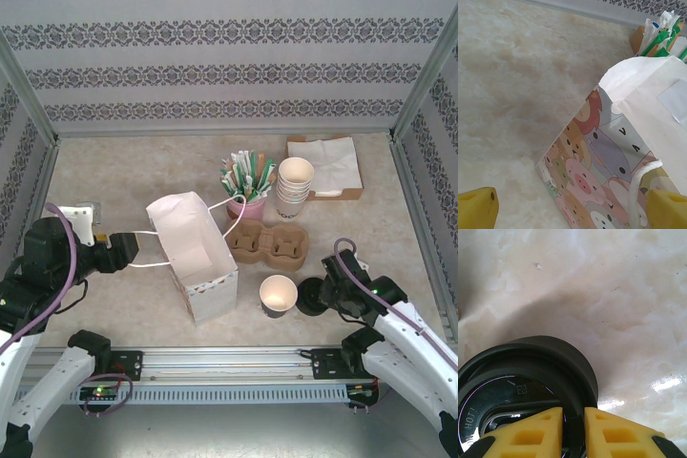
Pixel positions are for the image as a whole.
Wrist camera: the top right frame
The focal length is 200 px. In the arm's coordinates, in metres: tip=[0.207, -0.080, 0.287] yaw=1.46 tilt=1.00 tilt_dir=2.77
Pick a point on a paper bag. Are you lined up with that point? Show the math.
Paper bag: at (656, 128)
Going straight down, the gripper lands at: (506, 221)
Gap right in the image ≈ 0.153 m
Gap up in the image ≈ 0.108 m
Image right, in the arm's axes = (cos(yaw), sin(yaw)) = (cos(1.46), sin(1.46)) = (0.111, 0.994)
Image up, in the arm's axes = (-sin(yaw), cos(yaw)) = (-0.994, 0.111)
Move = gap right * image right + gap up * image up = 0.153 * (0.111, 0.994) + 0.108 * (-0.994, 0.111) = (-0.090, 0.164) m
New position = tip + move = (0.207, -0.080) + (-0.090, 0.164) = (0.117, 0.084) m
Length of the move = sqrt((-0.090)^2 + 0.164^2) = 0.187 m
Lined up (within 0.02 m)? 0.187 >= 0.02, so no
